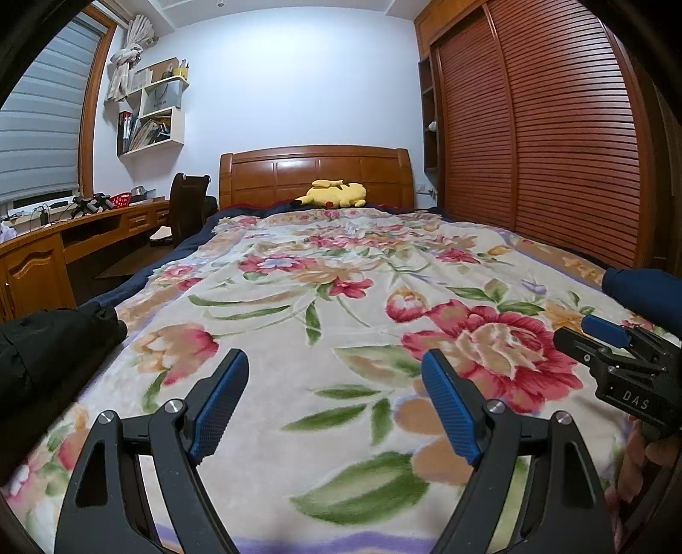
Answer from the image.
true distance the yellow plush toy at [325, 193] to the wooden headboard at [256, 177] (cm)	53.9
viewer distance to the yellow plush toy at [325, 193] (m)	1.648
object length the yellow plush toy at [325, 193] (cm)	38.3
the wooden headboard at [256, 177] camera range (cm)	173.7
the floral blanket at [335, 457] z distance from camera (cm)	18.0
